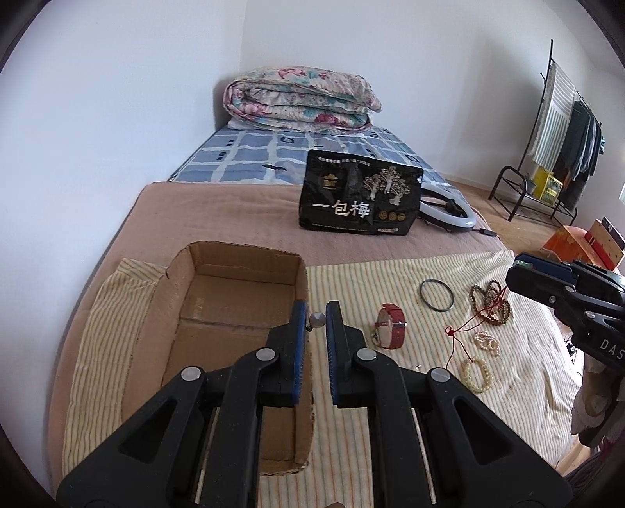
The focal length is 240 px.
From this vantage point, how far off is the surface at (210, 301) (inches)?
Estimated at 11.7 in.
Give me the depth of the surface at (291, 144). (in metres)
Looks like 0.884 m.
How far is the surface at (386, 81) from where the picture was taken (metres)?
1.281 m or so.
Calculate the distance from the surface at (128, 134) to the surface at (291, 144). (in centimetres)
About 62.9 cm, straight-line.
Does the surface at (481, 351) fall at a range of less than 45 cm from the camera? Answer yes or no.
yes
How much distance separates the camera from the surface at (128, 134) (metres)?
0.363 m or so.
